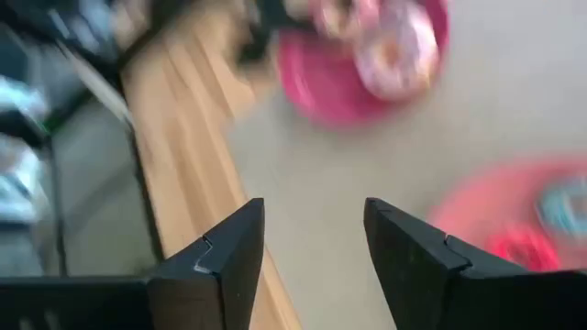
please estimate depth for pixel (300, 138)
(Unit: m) Somewhere near 0.371m.
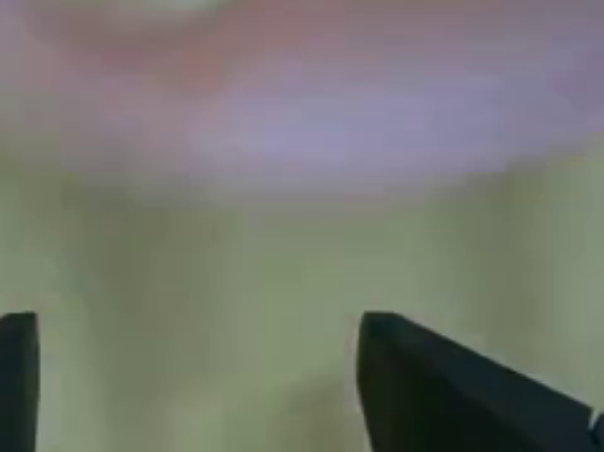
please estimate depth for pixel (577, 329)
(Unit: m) Somewhere near 0.189m.
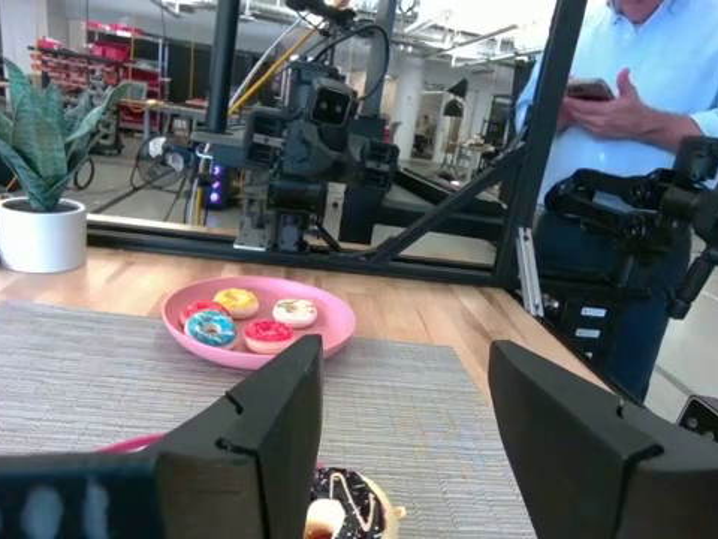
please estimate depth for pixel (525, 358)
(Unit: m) Somewhere near 0.090m.
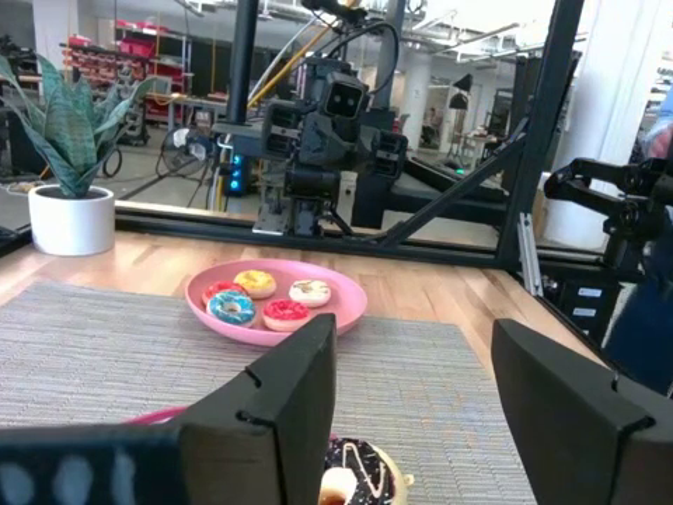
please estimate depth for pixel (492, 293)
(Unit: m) Somewhere near 0.678m.
